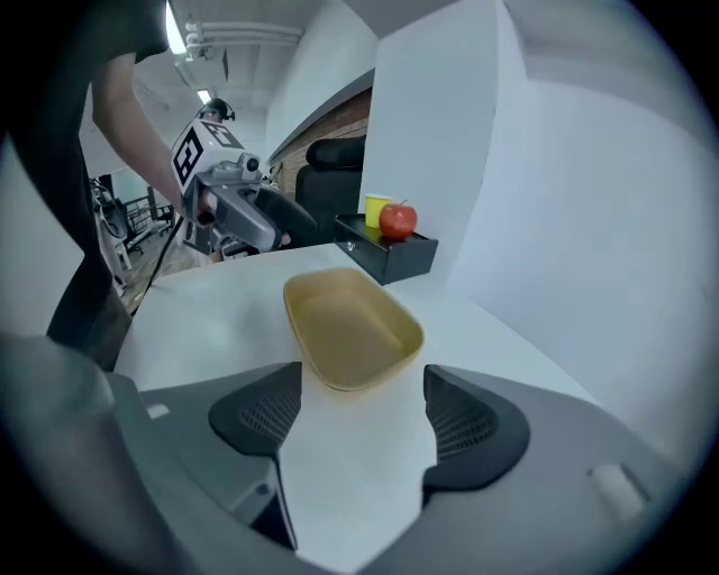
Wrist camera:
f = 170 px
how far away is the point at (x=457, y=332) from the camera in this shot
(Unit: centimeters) 24.2 centimeters
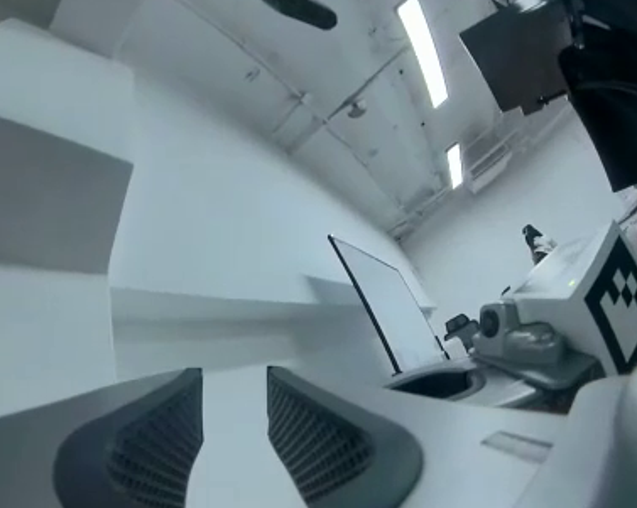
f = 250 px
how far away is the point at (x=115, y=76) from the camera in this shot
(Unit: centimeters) 42.3 centimeters
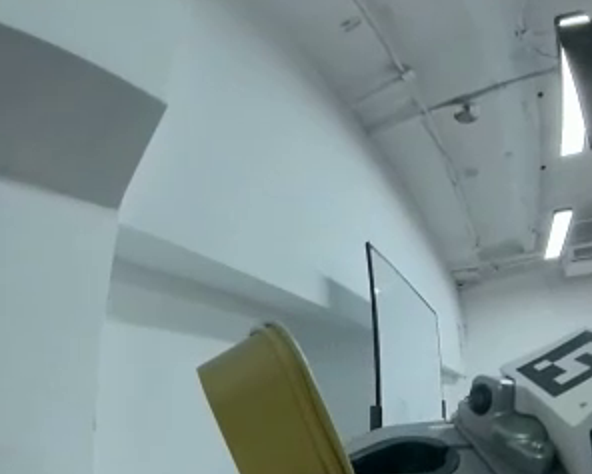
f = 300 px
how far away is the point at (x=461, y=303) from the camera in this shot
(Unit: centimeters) 471.5 centimeters
